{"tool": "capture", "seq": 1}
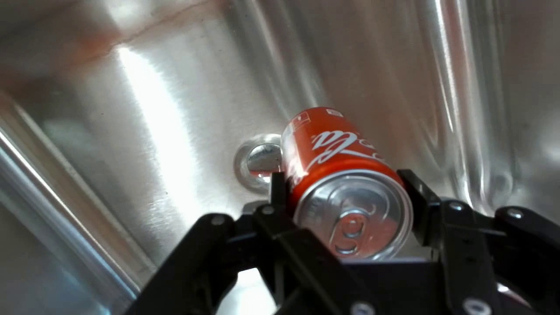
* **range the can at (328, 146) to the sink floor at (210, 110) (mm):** 154
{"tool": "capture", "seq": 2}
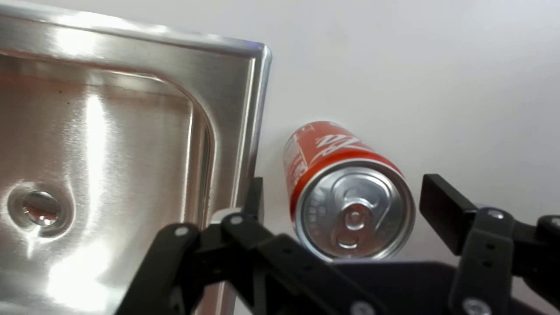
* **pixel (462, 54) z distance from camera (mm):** 307
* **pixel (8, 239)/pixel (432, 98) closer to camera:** pixel (432, 98)
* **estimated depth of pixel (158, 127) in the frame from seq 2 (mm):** 337
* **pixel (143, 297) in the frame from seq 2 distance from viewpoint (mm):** 83
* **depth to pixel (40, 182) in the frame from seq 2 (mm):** 353
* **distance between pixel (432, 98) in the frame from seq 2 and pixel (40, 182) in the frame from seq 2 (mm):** 423
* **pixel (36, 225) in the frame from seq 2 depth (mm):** 366
